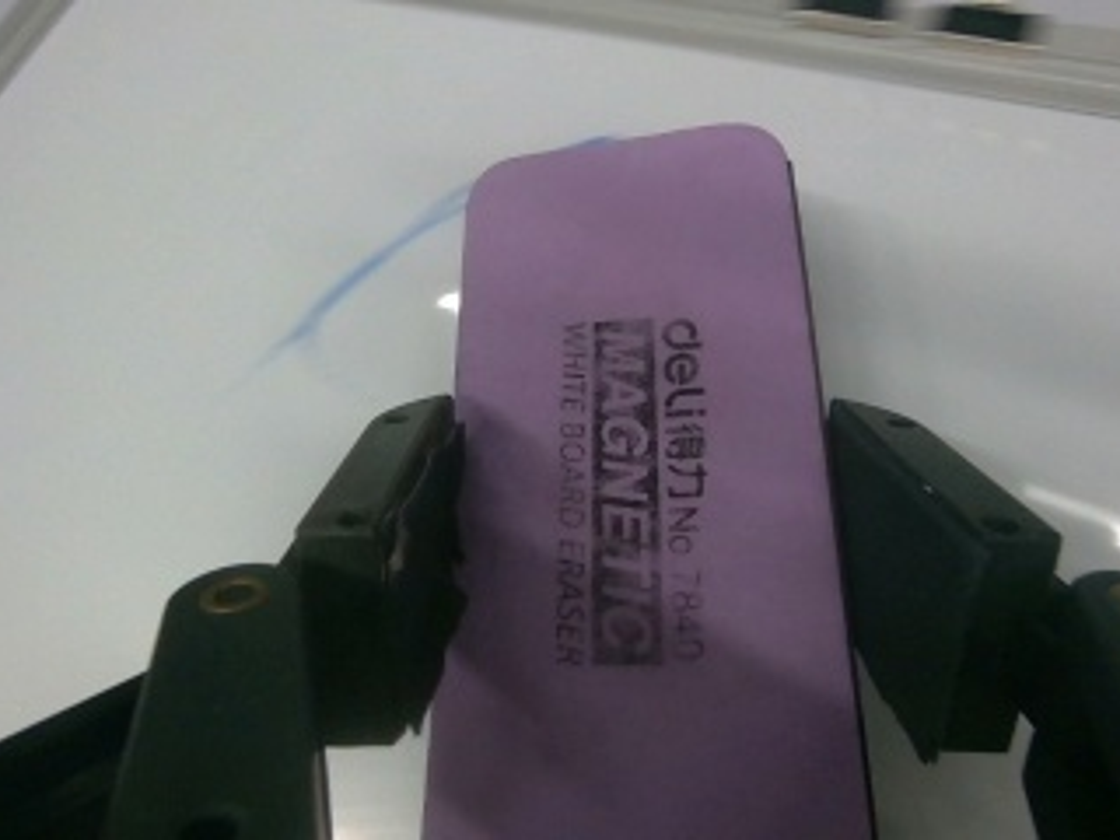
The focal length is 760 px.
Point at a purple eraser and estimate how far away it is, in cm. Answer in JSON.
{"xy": [642, 719], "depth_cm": 7.7}
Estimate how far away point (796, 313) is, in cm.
8.9
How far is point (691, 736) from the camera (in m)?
0.07
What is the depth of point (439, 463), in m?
0.08
